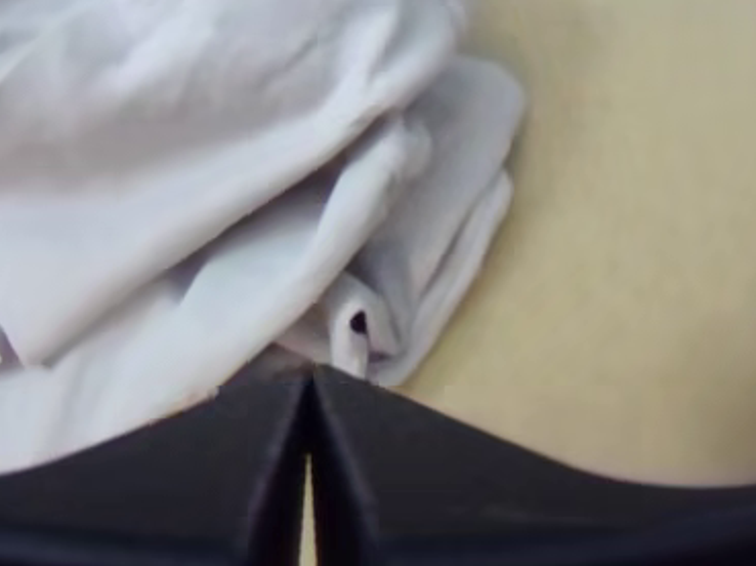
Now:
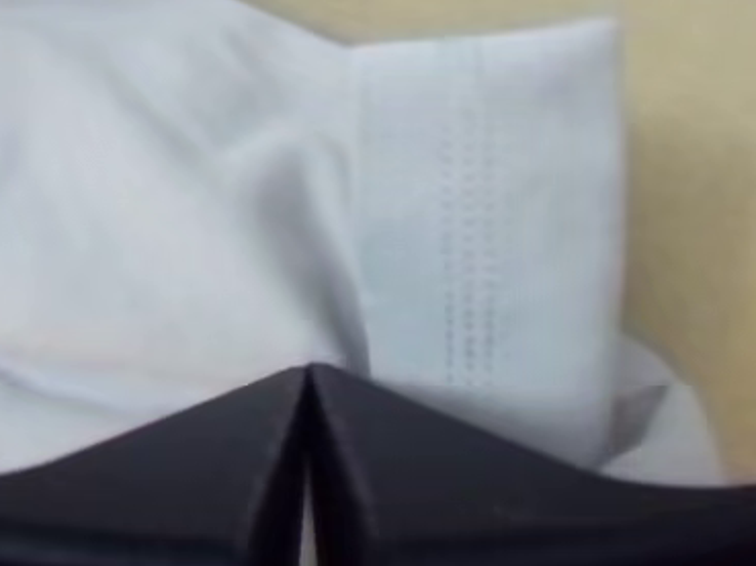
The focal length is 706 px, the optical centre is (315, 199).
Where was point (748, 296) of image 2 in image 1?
[564, 51]
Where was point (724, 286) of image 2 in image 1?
[547, 46]
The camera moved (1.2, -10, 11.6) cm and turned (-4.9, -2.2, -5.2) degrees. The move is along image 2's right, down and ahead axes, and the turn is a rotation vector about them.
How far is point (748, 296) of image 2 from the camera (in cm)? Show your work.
Same point in image 1: (564, 51)
Lens distortion: too large to triangulate
Depth: about 15.2 cm
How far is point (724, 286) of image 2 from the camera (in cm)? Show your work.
Same point in image 1: (547, 46)
Lens distortion: too large to triangulate
Depth: about 15.4 cm
